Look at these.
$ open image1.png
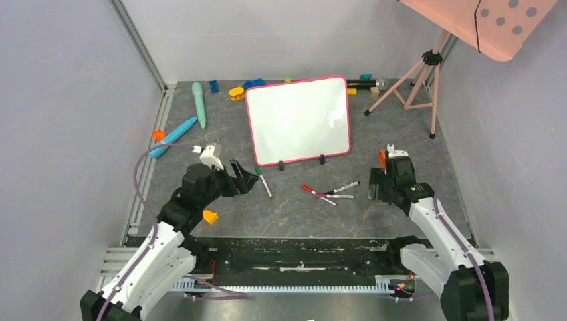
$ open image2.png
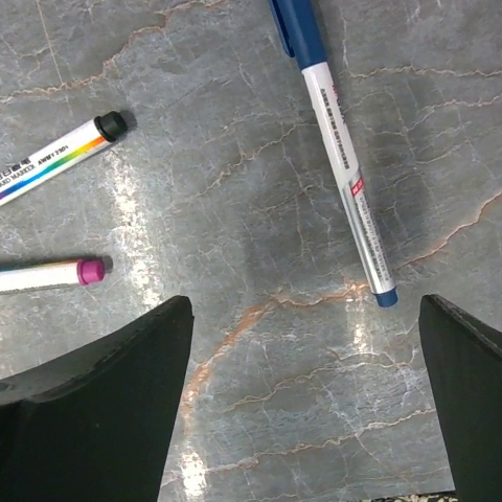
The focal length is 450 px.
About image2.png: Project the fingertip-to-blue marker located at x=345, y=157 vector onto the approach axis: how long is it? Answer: 55 millimetres
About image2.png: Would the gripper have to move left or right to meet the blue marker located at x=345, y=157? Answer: right
